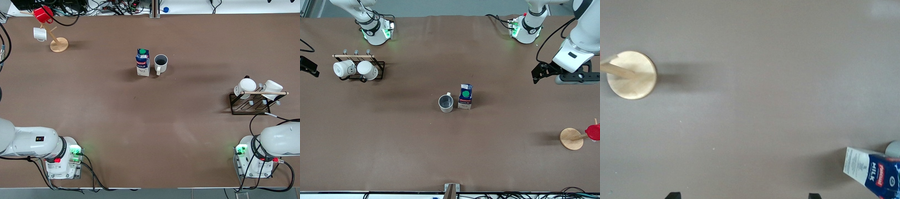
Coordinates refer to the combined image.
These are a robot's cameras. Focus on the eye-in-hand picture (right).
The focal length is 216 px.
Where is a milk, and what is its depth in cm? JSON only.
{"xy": [886, 178], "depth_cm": 41.2}
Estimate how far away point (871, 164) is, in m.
0.462
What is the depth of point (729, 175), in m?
0.584
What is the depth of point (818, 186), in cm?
59.0
